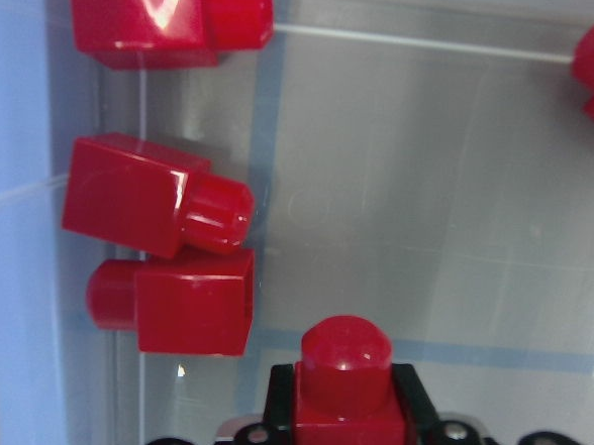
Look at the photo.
(1) Is pixel column 414, row 64 less than 290 mm away from where the picture was taken? Yes or no?
Solution: Yes.
(2) Is pixel column 108, row 425 less than 420 mm away from where the picture was taken? Yes or no?
Solution: Yes.
(3) Is pixel column 39, row 350 less than 300 mm away from where the picture was taken? Yes or no?
Solution: Yes.
